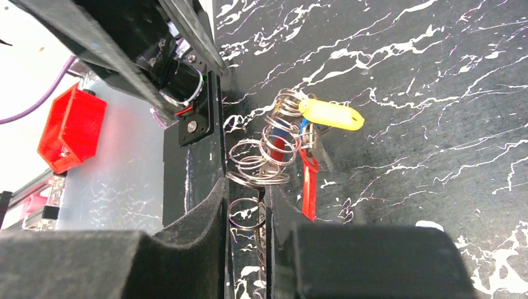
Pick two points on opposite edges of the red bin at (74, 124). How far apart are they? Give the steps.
Real size: about 19.8 cm
Edge pixels: (59, 173), (85, 92)
Apparent size = sqrt((85 - 59)^2 + (173 - 92)^2) = 85 px
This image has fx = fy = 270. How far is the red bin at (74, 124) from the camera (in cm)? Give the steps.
Depth = focal length * real size / apparent size = 270 * 19.8 / 85 = 62.9 cm
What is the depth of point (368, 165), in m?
0.263
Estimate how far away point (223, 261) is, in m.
0.079
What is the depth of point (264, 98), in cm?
37.1
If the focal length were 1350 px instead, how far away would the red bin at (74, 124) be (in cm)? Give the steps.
Depth = focal length * real size / apparent size = 1350 * 19.8 / 85 = 314.5 cm
